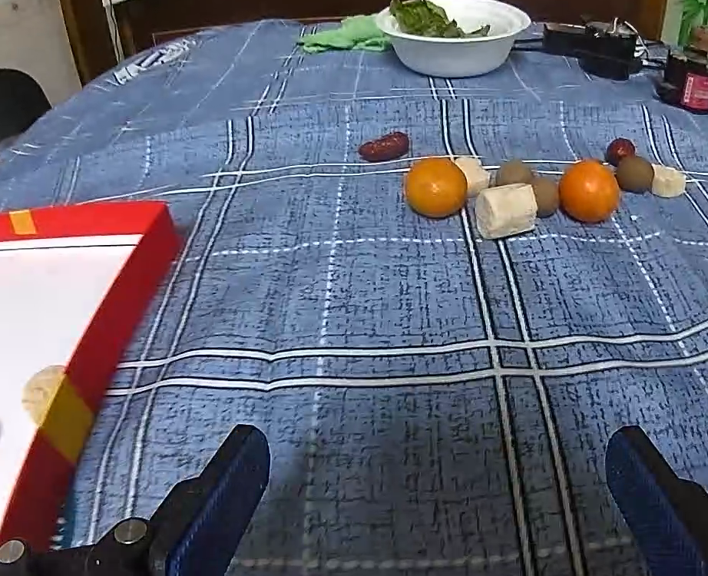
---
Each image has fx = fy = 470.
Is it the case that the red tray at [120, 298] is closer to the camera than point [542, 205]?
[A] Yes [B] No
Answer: [A]
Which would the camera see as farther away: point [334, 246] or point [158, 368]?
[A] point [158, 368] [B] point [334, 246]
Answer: [B]
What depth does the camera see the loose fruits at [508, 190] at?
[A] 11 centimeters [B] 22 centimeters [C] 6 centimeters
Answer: [B]
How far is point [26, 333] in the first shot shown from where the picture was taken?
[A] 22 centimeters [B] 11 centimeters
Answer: [A]
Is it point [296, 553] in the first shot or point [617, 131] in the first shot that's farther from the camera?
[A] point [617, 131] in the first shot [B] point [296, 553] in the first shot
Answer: [A]
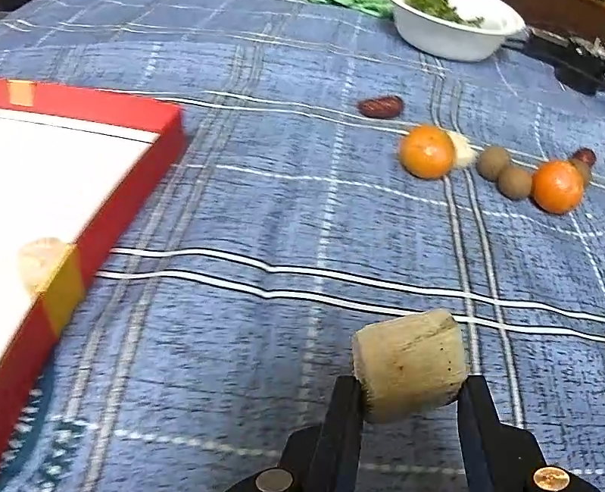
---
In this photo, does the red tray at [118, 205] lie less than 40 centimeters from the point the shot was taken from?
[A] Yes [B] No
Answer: [A]
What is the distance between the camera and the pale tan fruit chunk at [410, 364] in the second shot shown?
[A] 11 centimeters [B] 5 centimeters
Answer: [A]
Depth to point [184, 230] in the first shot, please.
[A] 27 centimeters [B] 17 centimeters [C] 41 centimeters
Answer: [A]
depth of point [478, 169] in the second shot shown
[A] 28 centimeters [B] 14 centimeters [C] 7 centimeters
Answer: [A]
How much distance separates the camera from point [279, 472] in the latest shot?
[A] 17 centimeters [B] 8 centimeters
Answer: [B]
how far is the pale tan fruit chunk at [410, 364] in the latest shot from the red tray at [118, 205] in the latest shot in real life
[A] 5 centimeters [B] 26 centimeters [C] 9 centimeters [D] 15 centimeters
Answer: [D]
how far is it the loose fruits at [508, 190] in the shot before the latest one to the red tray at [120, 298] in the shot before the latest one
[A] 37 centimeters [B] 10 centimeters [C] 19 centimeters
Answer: [C]
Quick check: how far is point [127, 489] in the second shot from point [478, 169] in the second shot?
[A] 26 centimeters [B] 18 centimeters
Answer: [A]
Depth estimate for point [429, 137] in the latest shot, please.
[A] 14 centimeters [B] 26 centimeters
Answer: [B]
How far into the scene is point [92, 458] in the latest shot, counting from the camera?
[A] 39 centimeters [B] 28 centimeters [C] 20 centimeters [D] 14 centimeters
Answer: [D]
